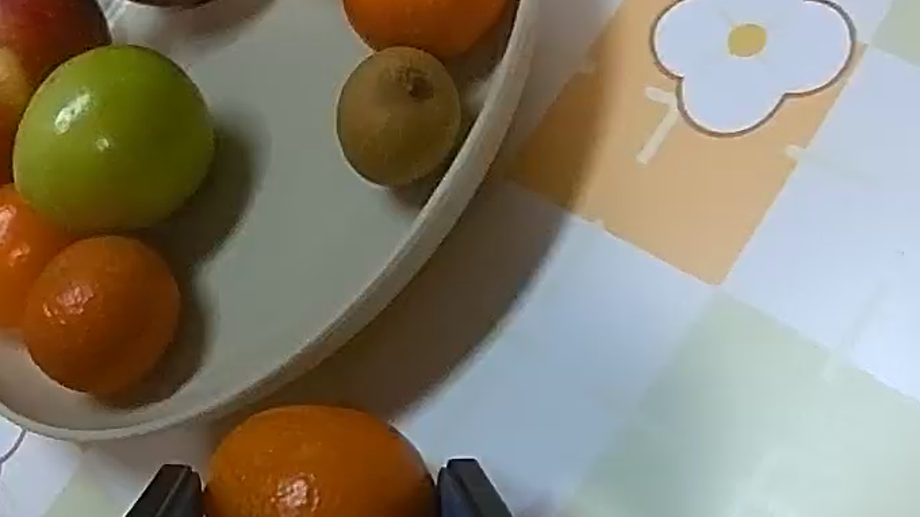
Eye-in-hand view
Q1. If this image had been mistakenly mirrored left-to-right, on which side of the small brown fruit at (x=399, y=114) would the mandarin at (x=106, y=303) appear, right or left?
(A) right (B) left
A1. (A)

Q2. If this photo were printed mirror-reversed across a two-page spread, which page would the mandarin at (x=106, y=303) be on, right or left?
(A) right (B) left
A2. (A)

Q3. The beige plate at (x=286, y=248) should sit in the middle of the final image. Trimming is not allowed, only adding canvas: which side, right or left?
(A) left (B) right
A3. (A)

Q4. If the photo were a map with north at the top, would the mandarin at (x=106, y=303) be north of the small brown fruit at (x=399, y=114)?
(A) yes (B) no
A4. (B)

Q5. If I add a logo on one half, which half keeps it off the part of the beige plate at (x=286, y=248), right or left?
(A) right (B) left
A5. (A)

